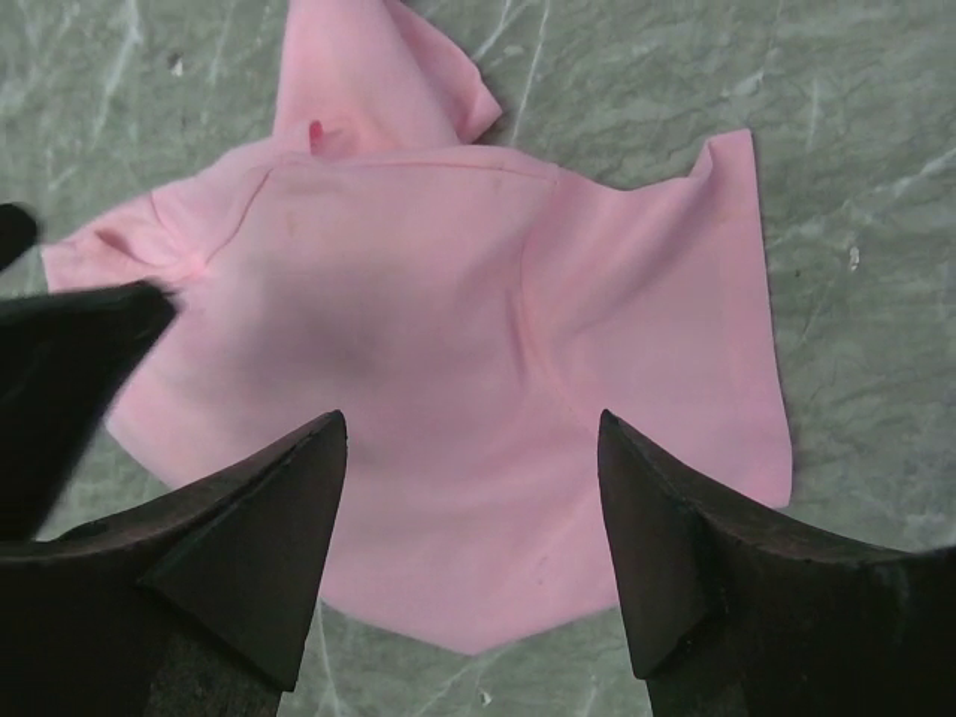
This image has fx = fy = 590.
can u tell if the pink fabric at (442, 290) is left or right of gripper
Left
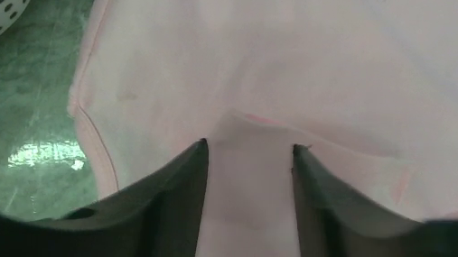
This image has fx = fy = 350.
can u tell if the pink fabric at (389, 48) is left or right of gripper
Right
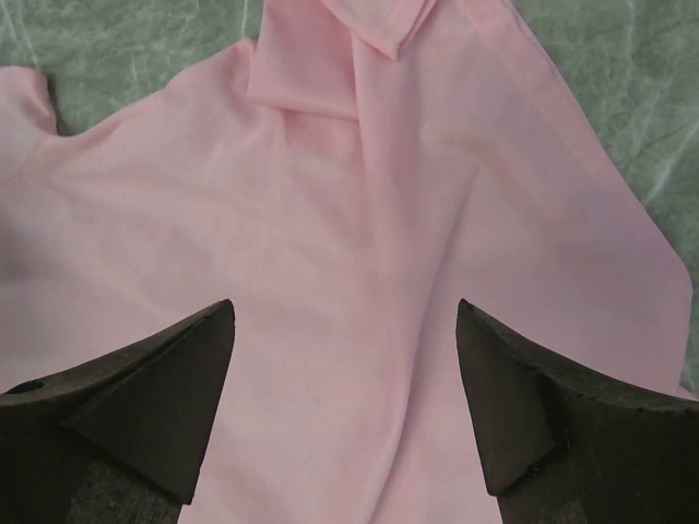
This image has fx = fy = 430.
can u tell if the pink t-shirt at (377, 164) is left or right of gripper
Right
